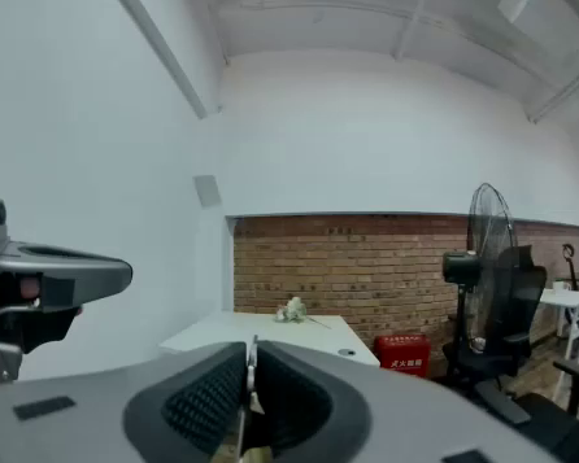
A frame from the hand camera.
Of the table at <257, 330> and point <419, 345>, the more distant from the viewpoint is point <419, 345>.
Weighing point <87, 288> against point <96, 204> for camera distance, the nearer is point <87, 288>.
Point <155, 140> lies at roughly 76.7 cm from the camera.
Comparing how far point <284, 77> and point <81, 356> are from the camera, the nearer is point <81, 356>.
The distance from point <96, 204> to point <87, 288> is 61.4 cm.
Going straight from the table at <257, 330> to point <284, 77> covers 200.0 cm.
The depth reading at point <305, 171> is 138.9 cm.
